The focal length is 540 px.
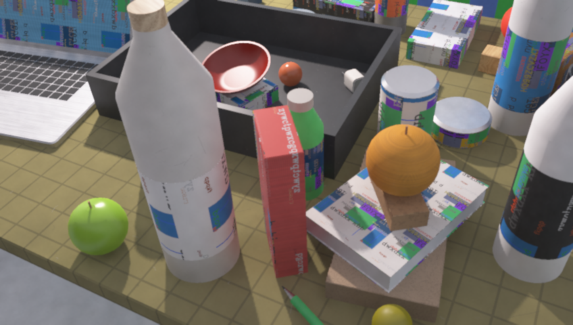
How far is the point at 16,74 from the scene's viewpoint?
945 millimetres

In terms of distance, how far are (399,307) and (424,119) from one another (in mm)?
269

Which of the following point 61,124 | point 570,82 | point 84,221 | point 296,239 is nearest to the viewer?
point 570,82

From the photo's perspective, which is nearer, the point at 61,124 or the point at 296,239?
the point at 296,239

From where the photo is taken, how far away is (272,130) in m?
0.52

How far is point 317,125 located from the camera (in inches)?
25.09

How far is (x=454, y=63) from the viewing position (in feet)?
2.98

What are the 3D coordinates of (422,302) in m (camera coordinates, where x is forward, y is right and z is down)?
(0.544, 0.137, 0.140)

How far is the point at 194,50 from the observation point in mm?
997

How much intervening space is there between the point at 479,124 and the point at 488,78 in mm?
181

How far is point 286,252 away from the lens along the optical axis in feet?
1.92

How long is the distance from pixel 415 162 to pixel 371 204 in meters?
0.09

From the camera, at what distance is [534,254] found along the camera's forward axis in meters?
0.56

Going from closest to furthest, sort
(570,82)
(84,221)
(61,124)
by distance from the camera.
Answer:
(570,82), (84,221), (61,124)

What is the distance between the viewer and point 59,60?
3.192ft

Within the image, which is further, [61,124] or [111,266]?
[61,124]

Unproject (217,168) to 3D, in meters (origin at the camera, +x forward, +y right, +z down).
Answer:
(0.527, -0.067, 0.006)

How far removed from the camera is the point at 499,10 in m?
1.15

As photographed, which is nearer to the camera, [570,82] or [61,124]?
[570,82]

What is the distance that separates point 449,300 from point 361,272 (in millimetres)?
100

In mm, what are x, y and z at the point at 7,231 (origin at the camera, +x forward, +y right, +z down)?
(683, -352, 87)

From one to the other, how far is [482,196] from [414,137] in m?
0.14

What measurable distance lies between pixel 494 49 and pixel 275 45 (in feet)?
1.24
